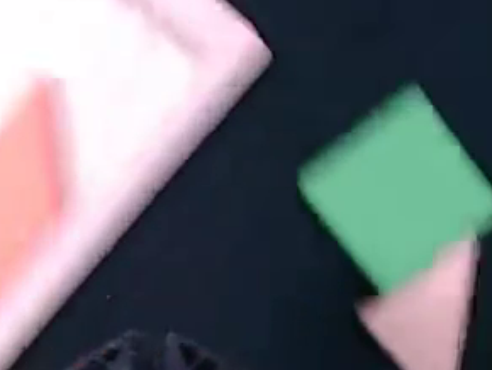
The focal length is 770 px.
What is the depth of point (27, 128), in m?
0.176
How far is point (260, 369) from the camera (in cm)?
19.3
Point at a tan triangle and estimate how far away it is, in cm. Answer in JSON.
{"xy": [428, 328], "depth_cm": 18.7}
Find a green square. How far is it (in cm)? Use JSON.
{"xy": [401, 187], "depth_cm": 18.0}
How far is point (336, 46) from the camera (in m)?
0.184
